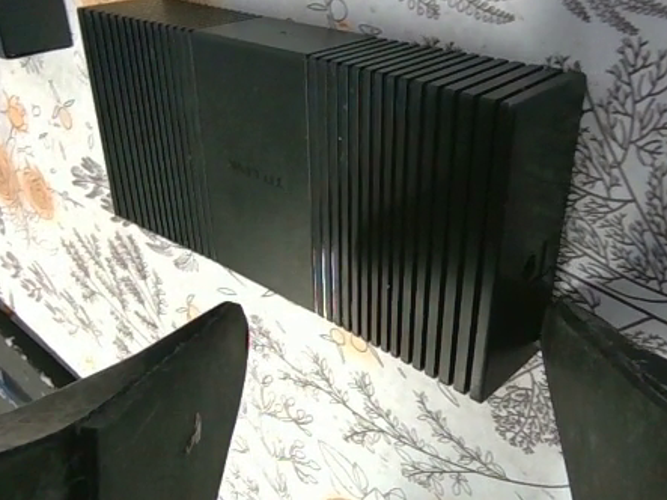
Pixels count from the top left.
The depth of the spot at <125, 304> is 30.9 cm.
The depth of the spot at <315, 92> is 13.8 cm.
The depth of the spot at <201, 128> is 16.9 cm.
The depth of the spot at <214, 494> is 12.7 cm.
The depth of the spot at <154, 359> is 11.0 cm.
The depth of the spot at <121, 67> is 18.4 cm.
